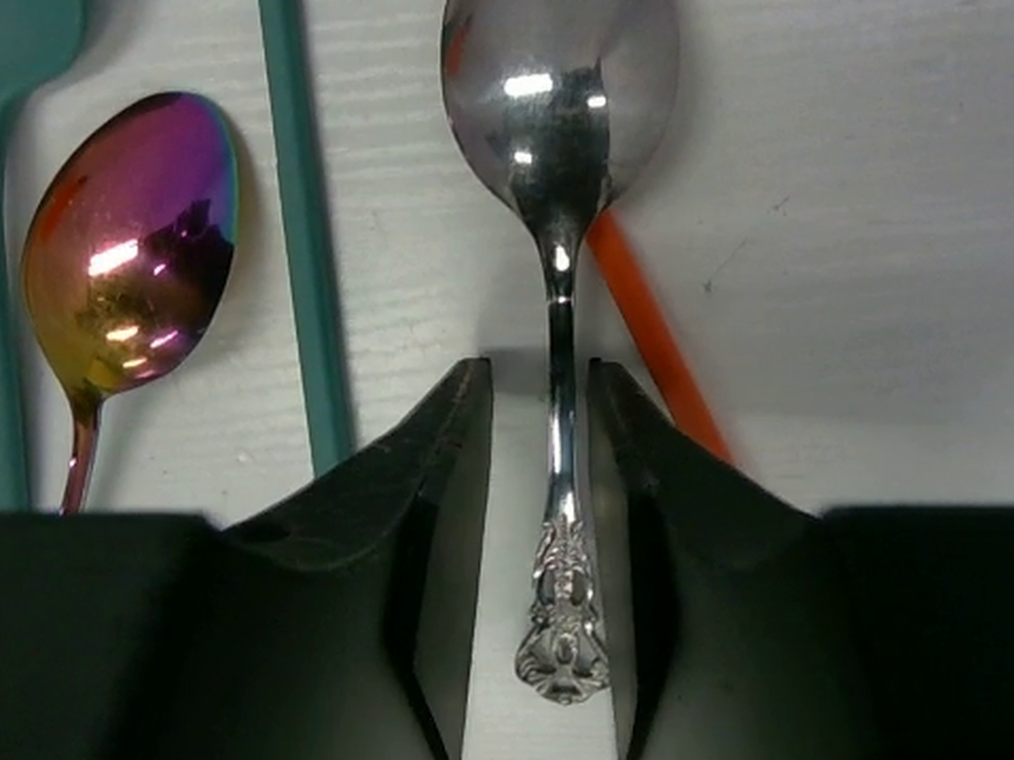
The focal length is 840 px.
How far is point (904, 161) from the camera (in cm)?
13.2
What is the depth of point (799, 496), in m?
0.156
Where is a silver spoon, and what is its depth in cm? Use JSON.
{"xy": [559, 39], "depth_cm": 11.9}
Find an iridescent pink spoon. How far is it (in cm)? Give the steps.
Location: (128, 255)
Endpoints: (23, 251), (199, 339)
Size in the image = √((199 - 23)² + (339 - 251)²) = 197 px
True size ≈ 3.3 cm
Depth = focal length · true size / size in the image = 840 · 3.3 / 197 = 14.1 cm
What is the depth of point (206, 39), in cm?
13.6
